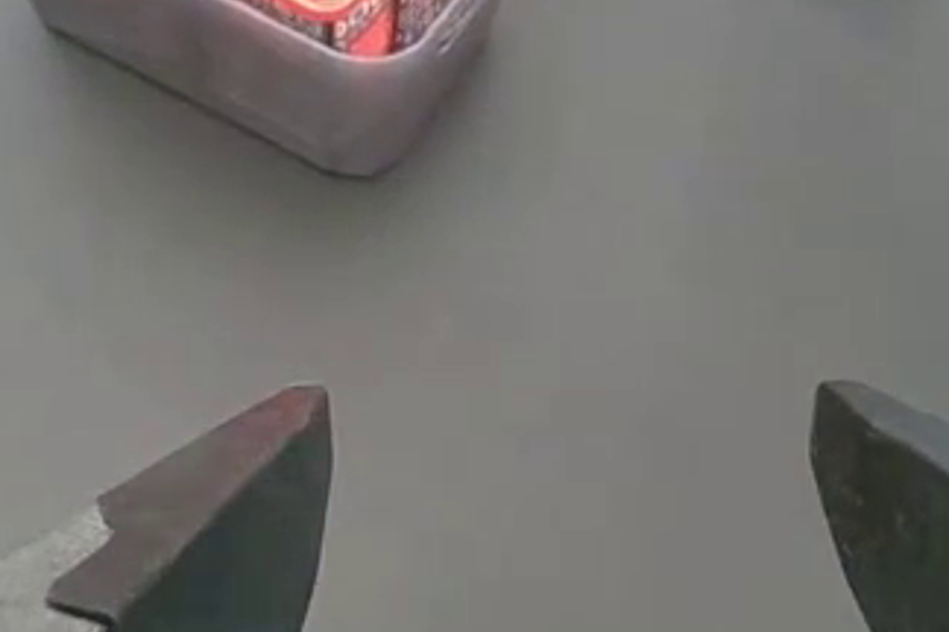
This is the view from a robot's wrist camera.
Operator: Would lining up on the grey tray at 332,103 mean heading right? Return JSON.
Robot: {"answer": false}
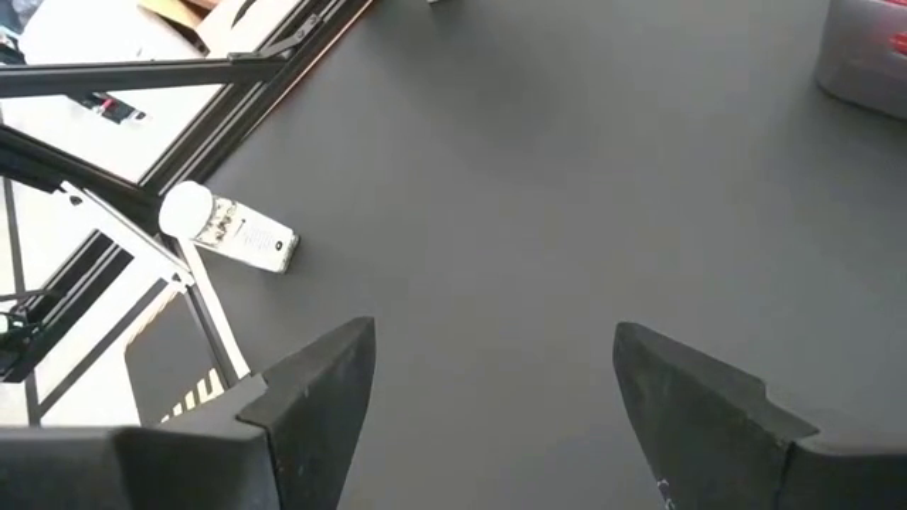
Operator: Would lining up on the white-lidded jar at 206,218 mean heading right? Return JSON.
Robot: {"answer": false}
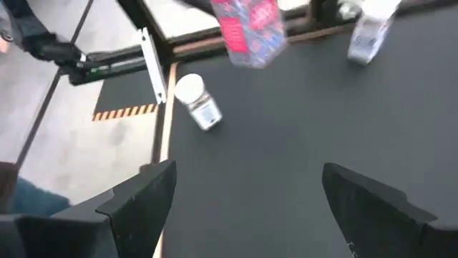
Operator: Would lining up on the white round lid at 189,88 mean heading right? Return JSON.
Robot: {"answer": false}
